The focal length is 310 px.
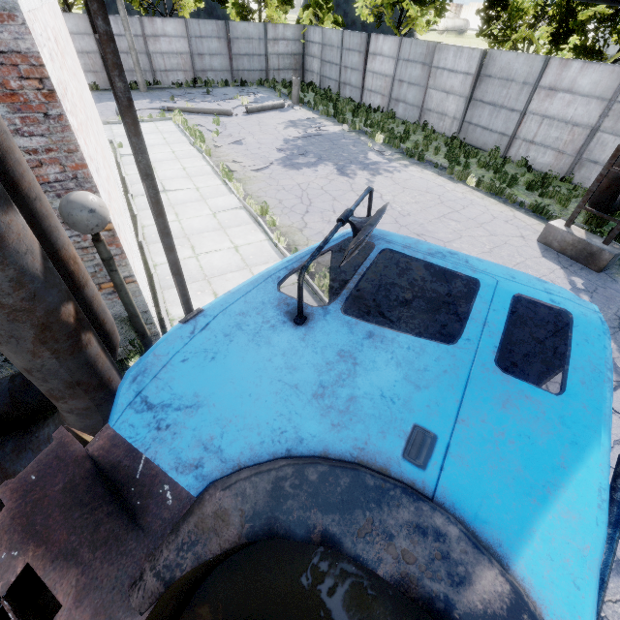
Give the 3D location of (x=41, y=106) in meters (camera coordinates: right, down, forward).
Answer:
(-2.63, -2.00, 3.04)

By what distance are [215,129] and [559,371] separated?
17.6m

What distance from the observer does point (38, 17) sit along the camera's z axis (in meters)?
3.54

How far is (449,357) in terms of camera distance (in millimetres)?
1718

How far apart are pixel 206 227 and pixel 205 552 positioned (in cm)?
862

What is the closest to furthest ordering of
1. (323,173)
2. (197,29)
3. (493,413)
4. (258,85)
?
(493,413) → (323,173) → (197,29) → (258,85)

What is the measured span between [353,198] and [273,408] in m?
10.2

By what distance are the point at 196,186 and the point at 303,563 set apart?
11332 millimetres

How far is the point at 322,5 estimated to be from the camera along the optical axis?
938 inches

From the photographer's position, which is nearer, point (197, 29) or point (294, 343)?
point (294, 343)

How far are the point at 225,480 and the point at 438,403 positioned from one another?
1.08m

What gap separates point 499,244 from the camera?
888cm

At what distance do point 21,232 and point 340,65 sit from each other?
26.7m

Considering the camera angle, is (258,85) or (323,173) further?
(258,85)

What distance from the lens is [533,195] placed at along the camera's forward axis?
1160 centimetres

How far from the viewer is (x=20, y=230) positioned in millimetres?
1960

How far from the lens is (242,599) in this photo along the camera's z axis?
4.91 feet

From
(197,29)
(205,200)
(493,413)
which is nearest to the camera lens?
(493,413)

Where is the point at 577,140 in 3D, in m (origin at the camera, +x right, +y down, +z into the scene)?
(10.38, -6.55, 12.02)

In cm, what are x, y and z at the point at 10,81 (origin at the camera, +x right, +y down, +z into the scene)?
(-275, -209, 285)

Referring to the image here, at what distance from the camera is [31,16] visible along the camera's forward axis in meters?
3.05

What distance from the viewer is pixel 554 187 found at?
438 inches

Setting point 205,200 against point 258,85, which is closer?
point 205,200
